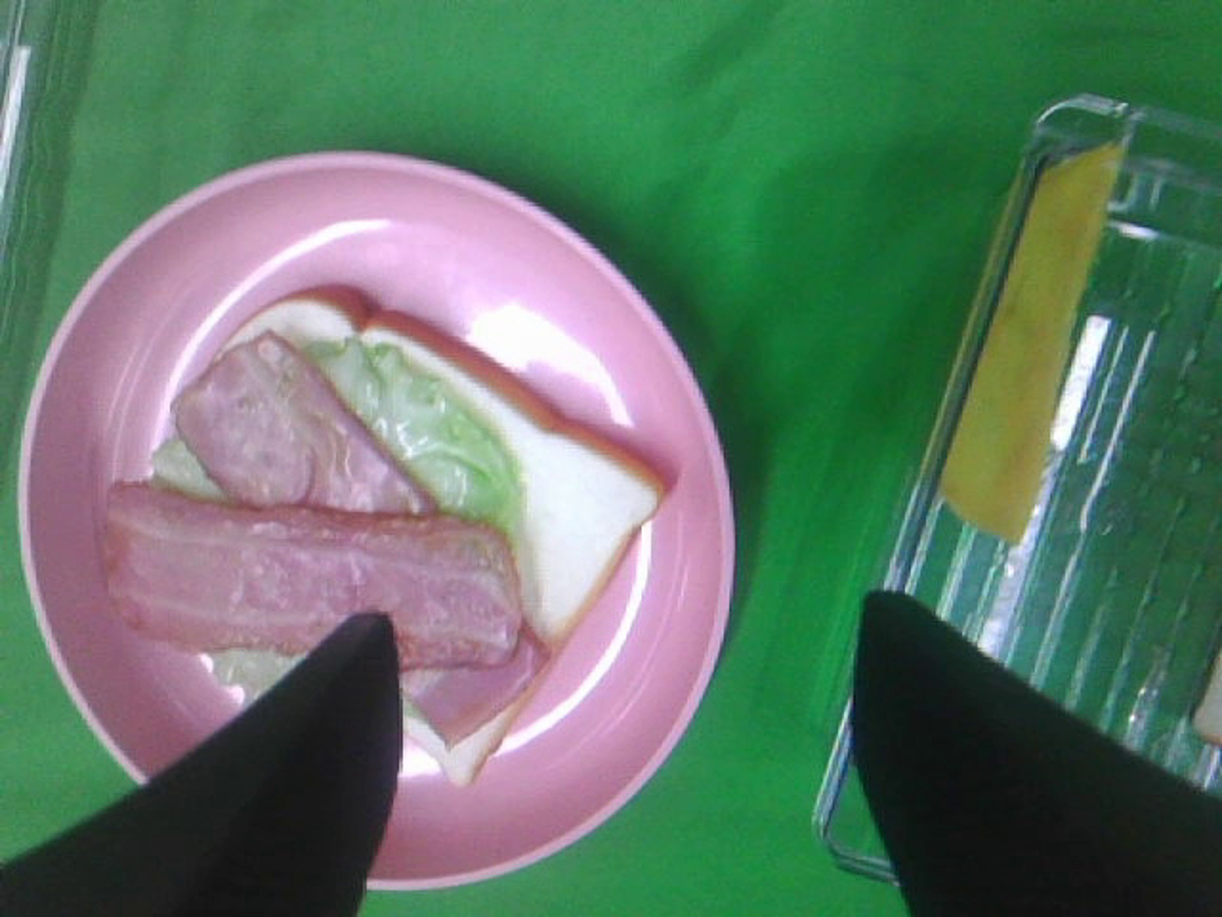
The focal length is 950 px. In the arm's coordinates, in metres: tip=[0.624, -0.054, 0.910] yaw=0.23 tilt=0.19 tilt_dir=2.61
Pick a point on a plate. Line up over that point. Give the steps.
Plate: at (430, 239)
Going straight down, the gripper lands at: (672, 410)
Error right in the picture ≈ -0.074 m
Error up in the picture ≈ 0.045 m
Picture right, in the arm's axes = (cos(yaw), sin(yaw)) = (cos(0.23), sin(0.23)) = (0.974, 0.228)
Picture up, in the arm's axes = (-sin(yaw), cos(yaw)) = (-0.228, 0.974)
Move = error right × picture right + error up × picture up = -0.074 × (0.974, 0.228) + 0.045 × (-0.228, 0.974) = (-0.082, 0.027) m
New position = tip + move = (0.624, -0.054) + (-0.082, 0.027) = (0.542, -0.027) m
Distance to move = √((-0.082)² + 0.027²) = 0.086 m
Lined up before the move (within 0.02 m)? 0.086 ≥ 0.02, so no
